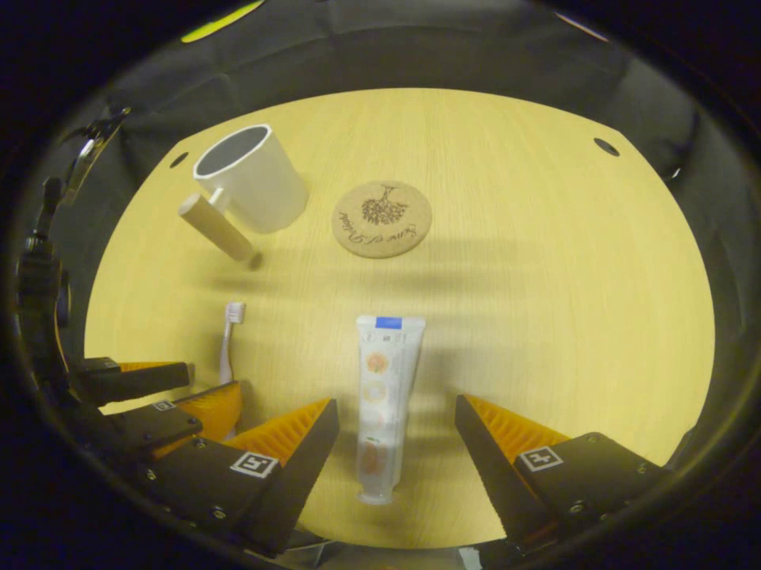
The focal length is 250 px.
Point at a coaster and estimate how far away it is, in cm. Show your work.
Position in the image: (383, 211)
Edges: (332, 219), (431, 219)
Size in the image = 431 - 332 = 99 px
True size ≈ 9.0 cm
Depth = focal length * true size / size in the image = 250 * 9.0 / 99 = 22.7 cm
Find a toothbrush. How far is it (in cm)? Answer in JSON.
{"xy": [236, 307], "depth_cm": 19.5}
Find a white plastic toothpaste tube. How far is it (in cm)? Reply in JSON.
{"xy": [390, 334], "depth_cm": 17.5}
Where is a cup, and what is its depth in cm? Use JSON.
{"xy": [243, 171], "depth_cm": 14.1}
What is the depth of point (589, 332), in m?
0.173
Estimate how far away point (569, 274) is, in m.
0.192
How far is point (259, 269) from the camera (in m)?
0.215
